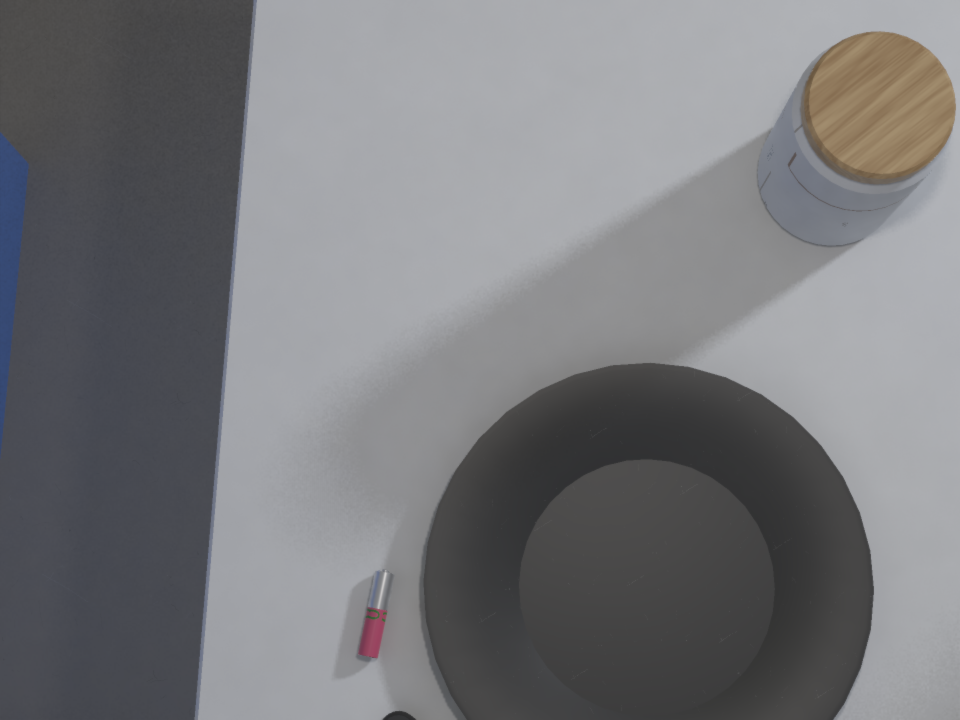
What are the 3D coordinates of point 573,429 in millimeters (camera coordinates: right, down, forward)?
(48, 36, 1110)

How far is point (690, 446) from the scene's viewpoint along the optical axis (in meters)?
1.113

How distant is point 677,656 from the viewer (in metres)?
1.101

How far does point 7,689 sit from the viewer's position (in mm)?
1720

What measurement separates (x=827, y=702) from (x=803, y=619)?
43mm

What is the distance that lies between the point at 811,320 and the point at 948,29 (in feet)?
0.576

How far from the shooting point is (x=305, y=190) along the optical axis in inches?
44.86

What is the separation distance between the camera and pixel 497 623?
1099 mm

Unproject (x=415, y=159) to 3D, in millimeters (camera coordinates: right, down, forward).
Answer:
(-34, -106, 1142)

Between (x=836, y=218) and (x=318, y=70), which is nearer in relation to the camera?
(x=836, y=218)

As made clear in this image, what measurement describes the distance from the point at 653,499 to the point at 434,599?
12.5 cm

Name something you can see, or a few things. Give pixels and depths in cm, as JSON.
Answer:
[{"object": "plate", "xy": [648, 558], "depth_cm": 110.8}]

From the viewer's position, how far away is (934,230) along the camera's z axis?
1137 mm

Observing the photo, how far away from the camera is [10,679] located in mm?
1721

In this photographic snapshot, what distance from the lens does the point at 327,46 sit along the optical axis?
3.775 ft

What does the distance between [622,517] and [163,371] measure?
0.729 m
